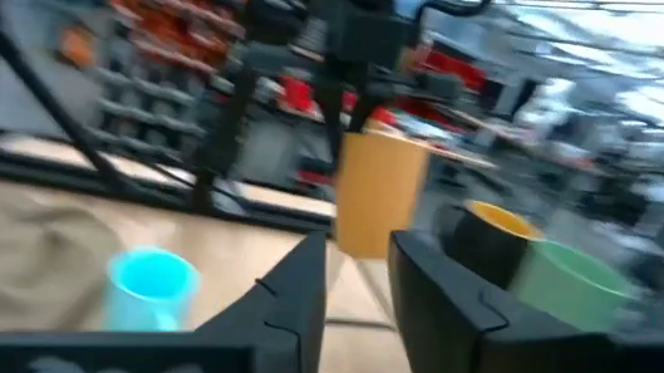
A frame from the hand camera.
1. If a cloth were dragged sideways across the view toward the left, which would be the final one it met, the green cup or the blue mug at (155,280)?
the blue mug
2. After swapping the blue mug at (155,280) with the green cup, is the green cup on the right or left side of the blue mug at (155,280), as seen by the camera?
left
